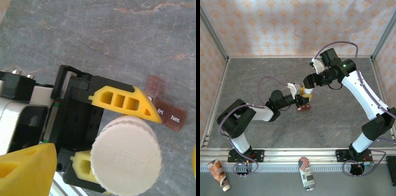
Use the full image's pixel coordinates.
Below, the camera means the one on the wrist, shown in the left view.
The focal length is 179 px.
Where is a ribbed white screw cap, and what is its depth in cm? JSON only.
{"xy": [126, 154], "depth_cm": 9.8}
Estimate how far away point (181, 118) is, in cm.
30.6
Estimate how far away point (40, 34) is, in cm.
48.8
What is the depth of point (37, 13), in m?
0.498
